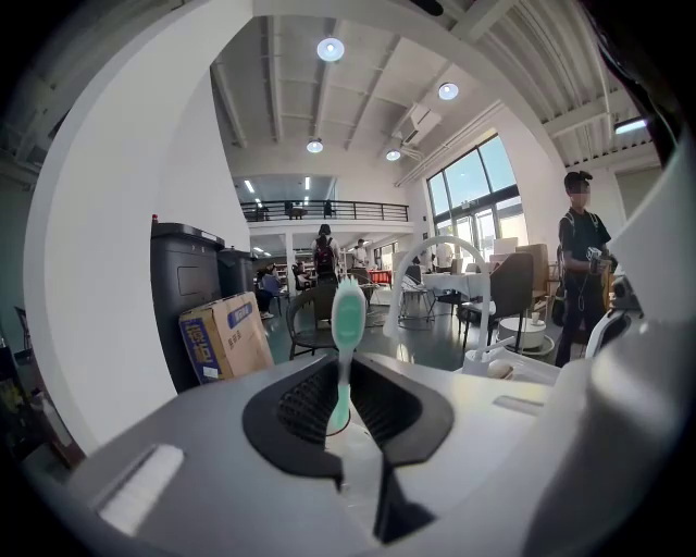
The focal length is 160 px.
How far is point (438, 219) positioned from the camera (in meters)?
5.82

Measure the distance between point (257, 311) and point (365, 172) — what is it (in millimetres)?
6820

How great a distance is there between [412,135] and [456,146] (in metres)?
1.59

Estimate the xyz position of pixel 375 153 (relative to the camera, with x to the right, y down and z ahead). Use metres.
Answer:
(1.226, -5.016, 5.778)

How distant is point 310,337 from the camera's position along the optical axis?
3.209ft

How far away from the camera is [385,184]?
6.35 metres

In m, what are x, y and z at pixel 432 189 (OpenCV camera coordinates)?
(3.587, -3.590, 5.913)

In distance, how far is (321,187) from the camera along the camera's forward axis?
19.981 feet

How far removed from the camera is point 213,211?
194.2 cm

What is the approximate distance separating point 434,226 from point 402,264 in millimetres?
7038

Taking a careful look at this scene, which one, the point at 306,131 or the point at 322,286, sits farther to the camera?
the point at 306,131

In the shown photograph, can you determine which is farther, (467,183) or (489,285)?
(467,183)

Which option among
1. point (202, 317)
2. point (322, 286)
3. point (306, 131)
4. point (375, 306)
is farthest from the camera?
point (306, 131)

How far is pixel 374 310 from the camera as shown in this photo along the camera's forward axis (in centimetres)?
312.1

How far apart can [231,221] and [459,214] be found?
6.64 m

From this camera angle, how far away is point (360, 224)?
644.9 centimetres

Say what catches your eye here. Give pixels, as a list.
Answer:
- toothbrush (349,309)

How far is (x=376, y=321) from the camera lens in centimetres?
253.9
